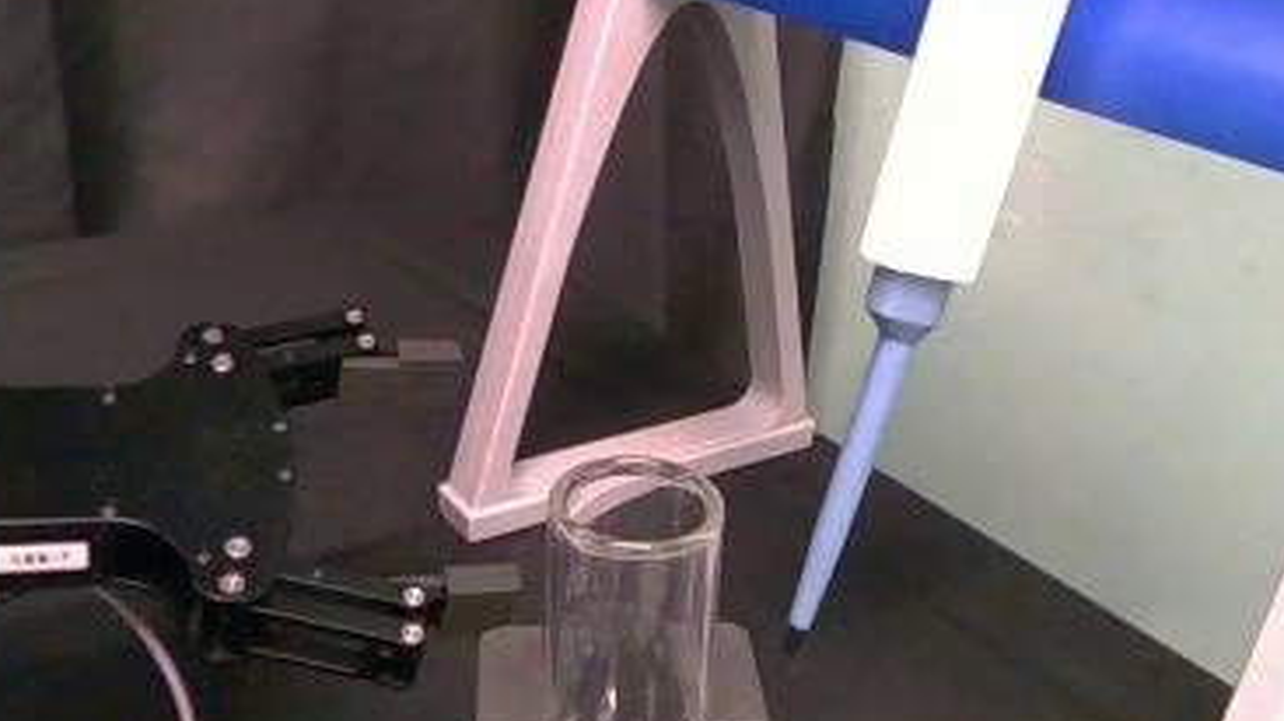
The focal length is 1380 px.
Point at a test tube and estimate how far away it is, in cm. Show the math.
Pixel: (631, 568)
Endpoints: (555, 702), (705, 705)
Apparent size = √((705 - 555)² + (705 - 702)²) = 150 px
Physical size ≈ 1.6 cm
Depth = focal length × physical size / apparent size = 1380 × 1.6 / 150 = 14.7 cm
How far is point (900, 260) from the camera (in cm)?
31.8
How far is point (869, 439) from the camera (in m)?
0.341
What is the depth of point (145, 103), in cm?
75.3
